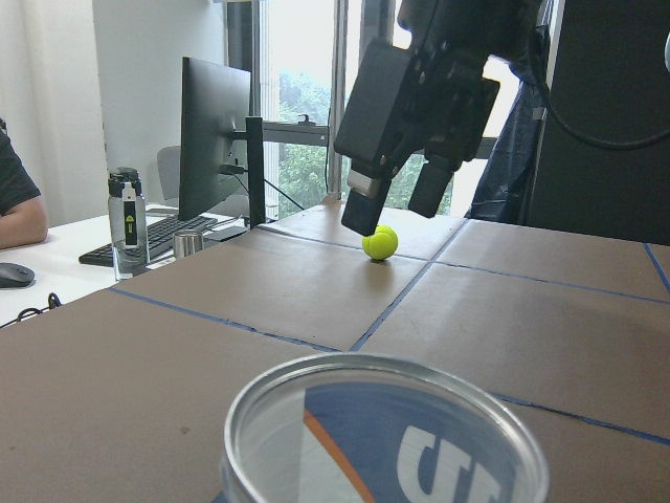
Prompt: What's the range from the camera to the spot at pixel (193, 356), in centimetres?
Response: Approx. 55.6 cm.

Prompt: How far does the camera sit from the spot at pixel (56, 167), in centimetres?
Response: Approx. 225.9 cm.

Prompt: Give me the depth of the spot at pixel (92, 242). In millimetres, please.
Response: Approx. 1248 mm.

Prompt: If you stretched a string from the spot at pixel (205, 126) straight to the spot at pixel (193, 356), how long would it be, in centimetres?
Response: Approx. 60.8 cm.

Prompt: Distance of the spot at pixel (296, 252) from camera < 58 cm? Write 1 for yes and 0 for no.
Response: 0

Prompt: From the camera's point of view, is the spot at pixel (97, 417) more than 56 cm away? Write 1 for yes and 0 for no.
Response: 0

